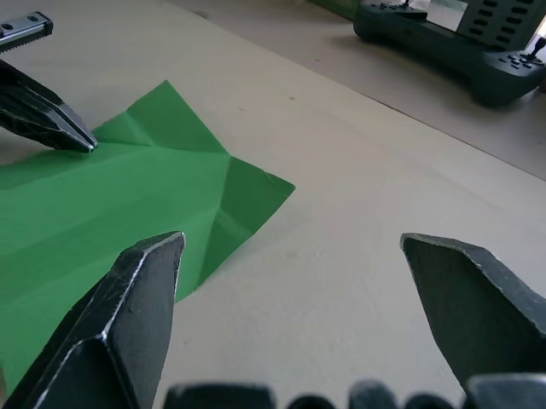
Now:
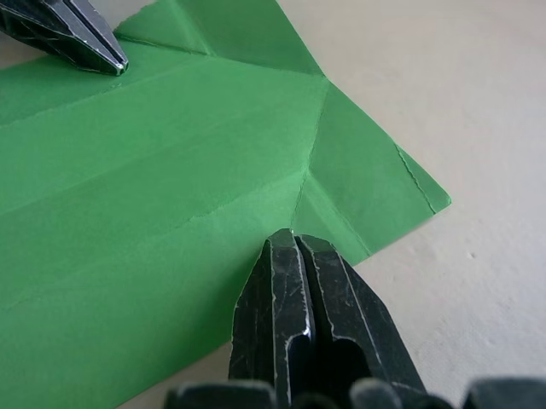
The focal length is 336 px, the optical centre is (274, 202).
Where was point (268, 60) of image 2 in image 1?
[191, 152]
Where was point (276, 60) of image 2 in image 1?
[197, 151]
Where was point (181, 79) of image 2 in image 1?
[133, 167]
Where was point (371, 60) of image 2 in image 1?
[260, 147]
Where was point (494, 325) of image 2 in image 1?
[331, 288]
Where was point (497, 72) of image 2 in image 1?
[339, 149]
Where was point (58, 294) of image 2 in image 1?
[57, 299]
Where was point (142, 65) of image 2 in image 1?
[106, 160]
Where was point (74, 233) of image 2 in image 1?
[65, 264]
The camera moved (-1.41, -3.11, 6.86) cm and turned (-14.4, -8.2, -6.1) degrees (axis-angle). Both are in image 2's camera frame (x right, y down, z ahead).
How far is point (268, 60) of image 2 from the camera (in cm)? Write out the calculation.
Same point in image 1: (191, 152)
Lens distortion: small
Without the rotation = (191, 152) rotated by (14.4, 8.2, 6.1) degrees = (247, 56)
Disparity in x = 247 - 268 = -21 px
Pixels from centre = 247 - 274 = -27 px
Depth = (focal length · move right - pixels from centre · move ahead) / disparity = (336 · (-1.41) - (-27) · 6.86) / (-21) = (-473.76 - (-185.22)) / (-21) = -288.54 / (-21) = 13.7 cm
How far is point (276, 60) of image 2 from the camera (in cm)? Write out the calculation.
Same point in image 1: (197, 151)
Lens distortion: small
Without the rotation = (197, 151) rotated by (14.4, 8.2, 6.1) degrees = (253, 55)
Disparity in x = 253 - 276 = -23 px
Pixels from centre = 253 - 274 = -21 px
Depth = (focal length · move right - pixels from centre · move ahead) / disparity = (336 · (-1.41) - (-21) · 6.86) / (-23) = (-473.76 - (-144.06)) / (-23) = -329.7 / (-23) = 14.3 cm
